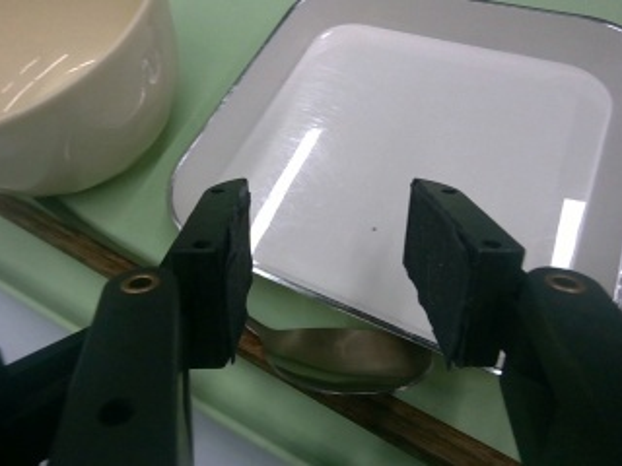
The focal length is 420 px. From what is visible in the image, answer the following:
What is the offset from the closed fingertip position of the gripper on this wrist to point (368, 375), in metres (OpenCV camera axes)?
(0.013, 0.044, 0.008)

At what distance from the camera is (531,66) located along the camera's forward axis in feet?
0.641

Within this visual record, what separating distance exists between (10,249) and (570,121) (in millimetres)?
243

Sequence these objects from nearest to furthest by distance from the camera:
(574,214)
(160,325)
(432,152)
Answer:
(160,325) → (574,214) → (432,152)

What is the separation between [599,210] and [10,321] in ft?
0.749

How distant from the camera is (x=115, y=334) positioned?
0.203ft

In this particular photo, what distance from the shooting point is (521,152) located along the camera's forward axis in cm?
17.3

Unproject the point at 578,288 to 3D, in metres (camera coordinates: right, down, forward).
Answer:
(0.047, 0.010, 0.074)

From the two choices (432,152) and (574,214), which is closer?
(574,214)

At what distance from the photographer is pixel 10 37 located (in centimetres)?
19.1

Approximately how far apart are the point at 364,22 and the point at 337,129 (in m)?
0.075

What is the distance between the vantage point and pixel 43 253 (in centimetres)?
17.4

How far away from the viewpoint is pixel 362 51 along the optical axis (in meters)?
0.213

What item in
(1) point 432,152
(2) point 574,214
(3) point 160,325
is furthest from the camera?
(1) point 432,152

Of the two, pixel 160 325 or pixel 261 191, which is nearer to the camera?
pixel 160 325

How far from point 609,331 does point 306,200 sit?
4.82 inches

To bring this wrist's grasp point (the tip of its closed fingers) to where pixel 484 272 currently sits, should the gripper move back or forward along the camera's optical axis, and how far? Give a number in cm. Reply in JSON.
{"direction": "back", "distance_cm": 3.1}

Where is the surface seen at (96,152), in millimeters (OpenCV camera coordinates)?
(-79, -30, 153)

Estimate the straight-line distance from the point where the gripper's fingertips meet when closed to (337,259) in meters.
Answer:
0.054

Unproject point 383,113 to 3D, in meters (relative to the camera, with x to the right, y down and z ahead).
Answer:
(0.033, -0.054, 0.192)

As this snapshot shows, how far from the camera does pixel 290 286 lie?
0.151 metres

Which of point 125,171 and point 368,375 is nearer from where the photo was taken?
point 368,375

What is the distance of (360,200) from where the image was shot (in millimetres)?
171

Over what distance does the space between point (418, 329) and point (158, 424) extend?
0.355 feet

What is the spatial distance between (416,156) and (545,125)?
0.055 meters

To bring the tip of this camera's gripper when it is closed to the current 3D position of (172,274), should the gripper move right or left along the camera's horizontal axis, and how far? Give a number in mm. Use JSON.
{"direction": "left", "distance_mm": 28}

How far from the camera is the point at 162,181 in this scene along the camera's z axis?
7.35 inches
